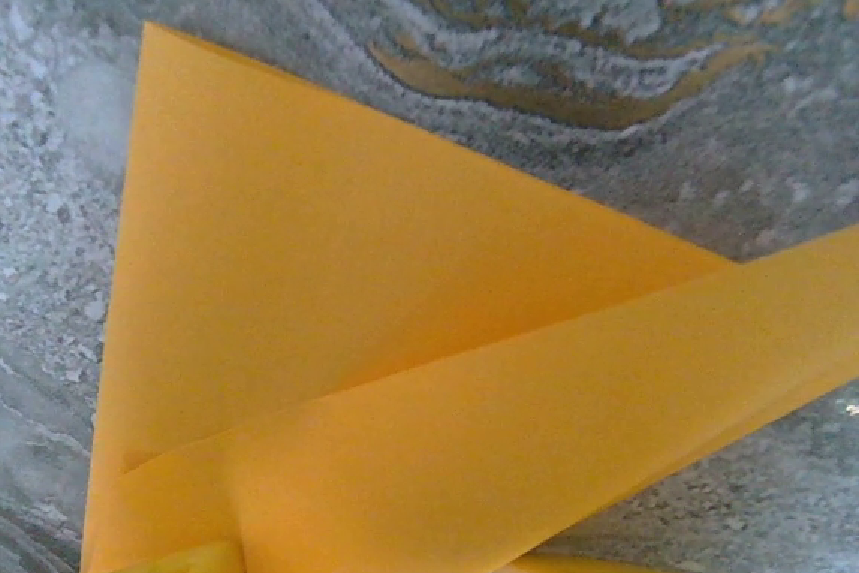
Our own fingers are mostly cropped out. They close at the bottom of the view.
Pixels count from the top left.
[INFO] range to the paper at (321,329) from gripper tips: 4 centimeters
